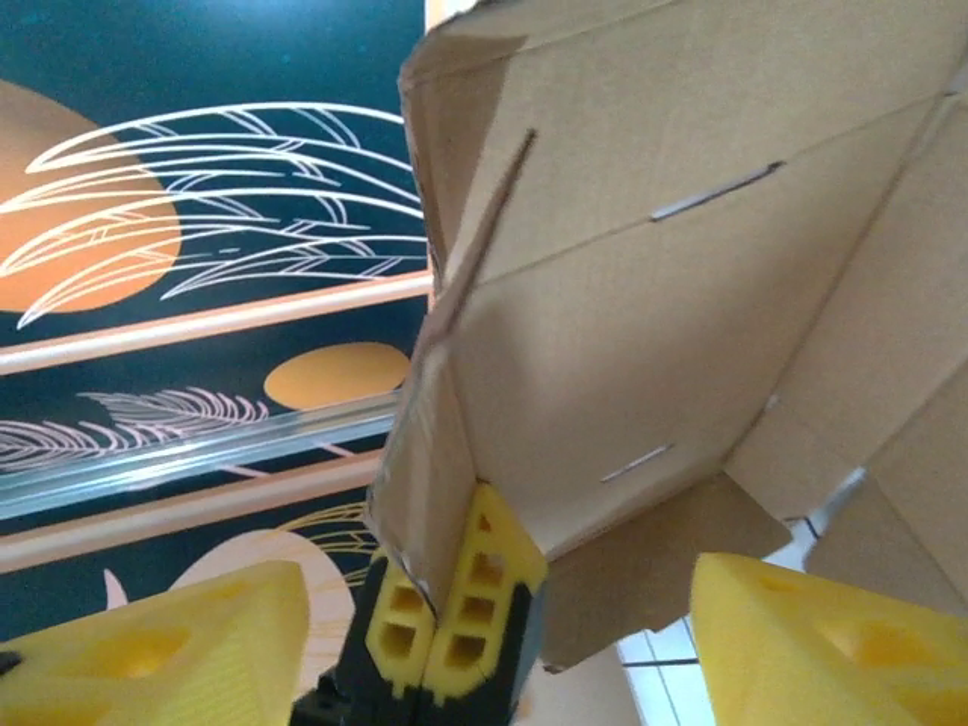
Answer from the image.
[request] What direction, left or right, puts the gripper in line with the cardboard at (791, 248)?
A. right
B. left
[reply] A
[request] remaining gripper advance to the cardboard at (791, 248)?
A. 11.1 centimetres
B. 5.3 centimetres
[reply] A
